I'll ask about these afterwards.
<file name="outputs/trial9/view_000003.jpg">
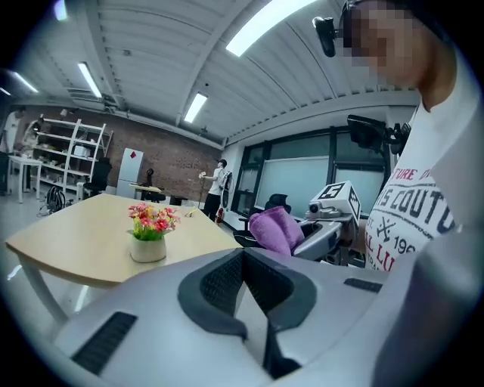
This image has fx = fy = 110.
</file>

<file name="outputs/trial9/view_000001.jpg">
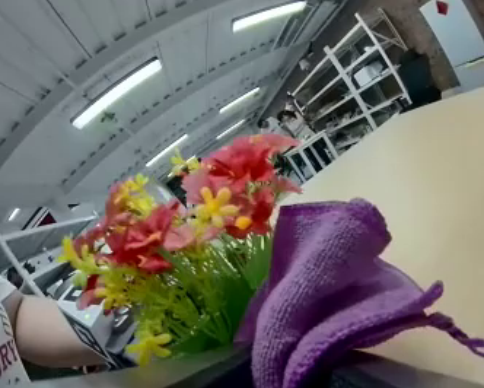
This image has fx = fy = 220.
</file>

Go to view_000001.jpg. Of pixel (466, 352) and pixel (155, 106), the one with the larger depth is pixel (155, 106).
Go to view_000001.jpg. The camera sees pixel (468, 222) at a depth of 0.15 meters.
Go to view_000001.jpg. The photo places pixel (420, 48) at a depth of 2.55 meters.
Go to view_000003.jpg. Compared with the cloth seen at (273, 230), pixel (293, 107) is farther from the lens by 1.74 meters.
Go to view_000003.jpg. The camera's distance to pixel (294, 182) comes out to 2.33 meters.
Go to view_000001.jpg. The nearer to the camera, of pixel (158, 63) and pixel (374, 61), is pixel (158, 63).
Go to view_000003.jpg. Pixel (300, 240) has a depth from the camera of 0.15 meters.
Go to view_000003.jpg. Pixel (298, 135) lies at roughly 2.34 meters from the camera.
